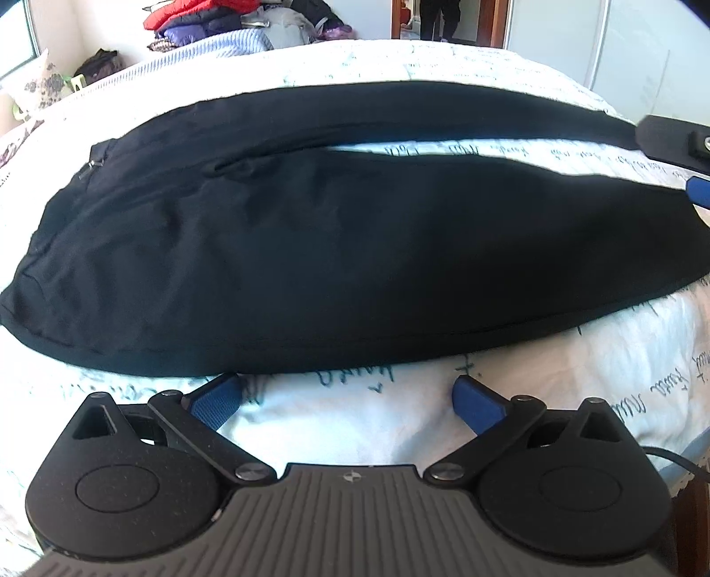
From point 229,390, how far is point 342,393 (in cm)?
5.1

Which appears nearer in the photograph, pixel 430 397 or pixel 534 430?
pixel 534 430

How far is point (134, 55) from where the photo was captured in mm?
1732

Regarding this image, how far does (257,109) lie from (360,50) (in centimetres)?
39.0

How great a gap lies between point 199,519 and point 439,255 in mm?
166

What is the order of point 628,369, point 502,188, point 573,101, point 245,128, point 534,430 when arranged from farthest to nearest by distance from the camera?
point 573,101
point 245,128
point 502,188
point 628,369
point 534,430

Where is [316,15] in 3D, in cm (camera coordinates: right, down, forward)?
(-23.1, -191.2, 162.6)

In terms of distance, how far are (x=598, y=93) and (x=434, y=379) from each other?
1156 mm

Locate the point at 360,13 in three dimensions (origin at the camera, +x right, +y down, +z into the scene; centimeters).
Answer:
(7.5, -215.0, 181.2)

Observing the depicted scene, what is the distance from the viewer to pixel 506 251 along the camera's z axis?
7.03 inches

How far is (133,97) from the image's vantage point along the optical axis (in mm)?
535

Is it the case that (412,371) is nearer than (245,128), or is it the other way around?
(412,371)

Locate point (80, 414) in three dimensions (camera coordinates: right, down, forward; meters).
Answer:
(-0.080, 0.035, 0.068)

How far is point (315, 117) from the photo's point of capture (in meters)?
0.30

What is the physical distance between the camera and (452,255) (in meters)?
0.18

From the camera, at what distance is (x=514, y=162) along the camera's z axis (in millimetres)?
225

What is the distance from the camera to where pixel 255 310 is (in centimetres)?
16.2

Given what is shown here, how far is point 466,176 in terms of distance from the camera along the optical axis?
213 millimetres

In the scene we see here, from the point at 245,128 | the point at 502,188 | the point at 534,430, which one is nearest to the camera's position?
the point at 534,430

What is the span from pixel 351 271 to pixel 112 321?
149 millimetres

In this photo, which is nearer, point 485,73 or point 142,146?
point 142,146

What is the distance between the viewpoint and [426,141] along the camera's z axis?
281mm

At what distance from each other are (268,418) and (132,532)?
4.19 inches
